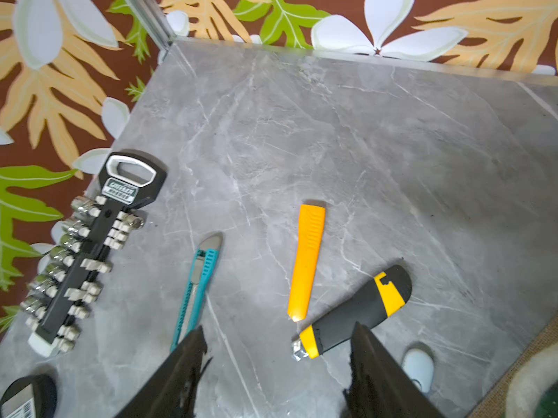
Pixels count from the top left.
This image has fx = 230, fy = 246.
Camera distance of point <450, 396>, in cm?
24.6
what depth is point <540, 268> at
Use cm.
26.1
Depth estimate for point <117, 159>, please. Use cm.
42.5
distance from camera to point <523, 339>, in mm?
247
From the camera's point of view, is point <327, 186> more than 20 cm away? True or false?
true
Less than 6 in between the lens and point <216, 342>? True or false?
false
